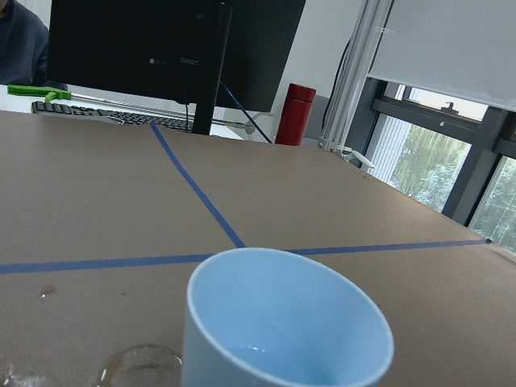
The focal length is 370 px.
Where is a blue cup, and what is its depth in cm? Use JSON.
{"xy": [275, 318], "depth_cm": 17.7}
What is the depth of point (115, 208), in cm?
35.5
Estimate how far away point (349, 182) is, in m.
0.643
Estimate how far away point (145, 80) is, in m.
0.737
